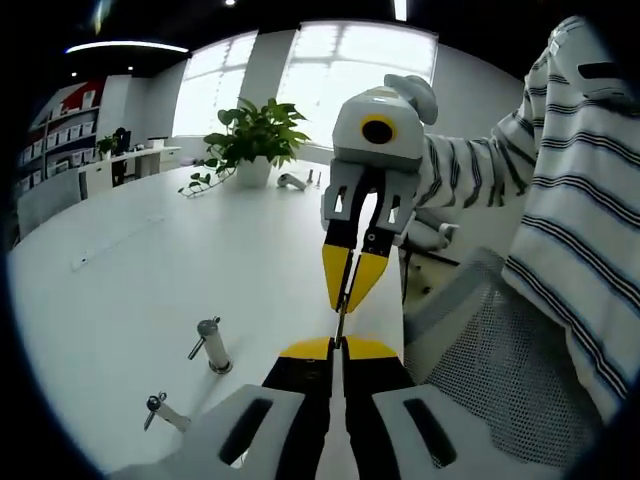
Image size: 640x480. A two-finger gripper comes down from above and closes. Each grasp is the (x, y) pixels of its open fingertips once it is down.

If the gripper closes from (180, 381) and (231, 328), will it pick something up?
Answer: Yes

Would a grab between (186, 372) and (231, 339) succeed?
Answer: Yes

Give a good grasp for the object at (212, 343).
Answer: [[194, 332], [230, 367]]

